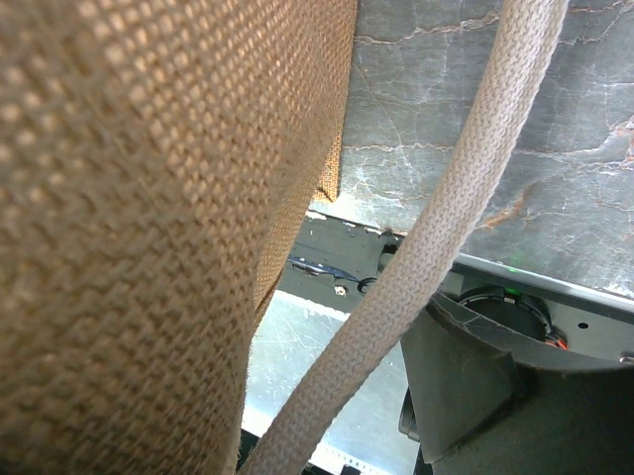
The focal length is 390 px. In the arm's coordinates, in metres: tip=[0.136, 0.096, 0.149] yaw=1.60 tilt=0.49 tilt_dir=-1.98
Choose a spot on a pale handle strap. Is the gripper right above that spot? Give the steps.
Pale handle strap: pixel (448, 213)
Where the gripper would land: (409, 138)
Offset right in the picture ≈ 0.042 m
Offset up in the picture ≈ 0.049 m, after correcting for the viewing angle (in raw pixels, the point is below the landing spot)
Picture right, in the arm's axes = (cos(yaw), sin(yaw)) = (cos(1.60), sin(1.60)) = (-0.029, 1.000)
Picture up, in the arm's axes = (-sin(yaw), cos(yaw)) = (-1.000, -0.029)
Move = offset right × picture right + offset up × picture up = 0.042 × (-0.029, 1.000) + 0.049 × (-1.000, -0.029) = (-0.050, 0.041) m
Goal = tip + move = (0.136, 0.096) + (-0.050, 0.041) = (0.086, 0.137) m
Distance to move = √((-0.050)² + 0.041²) = 0.065 m
Lined up (within 0.02 m)? 0.065 ≥ 0.02, so no
